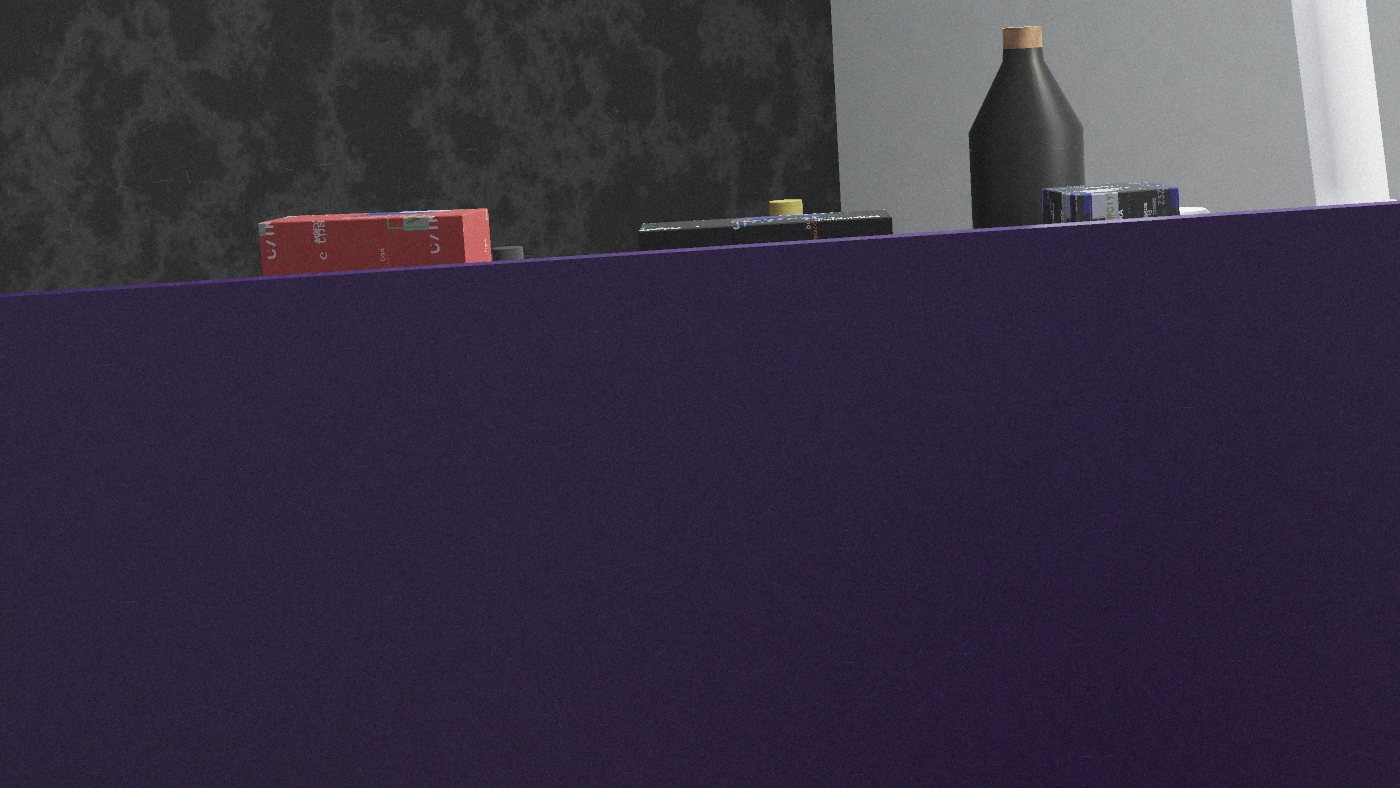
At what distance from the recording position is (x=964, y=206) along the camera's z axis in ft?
18.449

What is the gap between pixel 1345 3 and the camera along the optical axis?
1985mm

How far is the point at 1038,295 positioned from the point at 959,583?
0.182 m

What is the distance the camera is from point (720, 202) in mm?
5648

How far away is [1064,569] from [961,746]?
5.00 inches

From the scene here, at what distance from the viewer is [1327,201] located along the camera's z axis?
201.0cm

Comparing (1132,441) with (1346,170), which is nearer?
(1132,441)

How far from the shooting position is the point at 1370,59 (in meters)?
2.001

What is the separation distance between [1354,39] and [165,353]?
1067mm

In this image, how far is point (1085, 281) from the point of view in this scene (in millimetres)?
1446

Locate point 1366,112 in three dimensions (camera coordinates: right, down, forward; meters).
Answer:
(0.553, -0.234, 1.994)

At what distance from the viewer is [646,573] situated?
1453 mm

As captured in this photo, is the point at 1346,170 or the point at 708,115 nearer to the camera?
the point at 1346,170

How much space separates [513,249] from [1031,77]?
68.1 centimetres

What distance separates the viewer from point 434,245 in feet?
5.845

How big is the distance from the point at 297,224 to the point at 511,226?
3.437 meters

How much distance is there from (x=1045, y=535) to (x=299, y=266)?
0.646 metres

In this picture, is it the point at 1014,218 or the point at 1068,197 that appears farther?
the point at 1014,218

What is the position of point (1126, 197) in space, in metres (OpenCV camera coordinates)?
(0.285, -0.131, 1.605)

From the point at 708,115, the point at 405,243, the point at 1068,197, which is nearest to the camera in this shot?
the point at 1068,197

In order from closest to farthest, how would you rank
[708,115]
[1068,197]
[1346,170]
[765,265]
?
[765,265], [1068,197], [1346,170], [708,115]

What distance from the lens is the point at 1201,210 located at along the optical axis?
232.0cm

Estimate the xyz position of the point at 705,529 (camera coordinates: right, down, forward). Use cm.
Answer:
(0.3, 8.2, 145.2)
